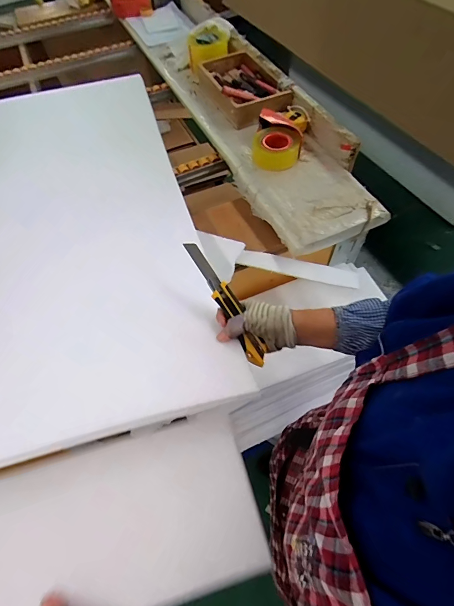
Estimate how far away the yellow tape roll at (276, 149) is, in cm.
86.0
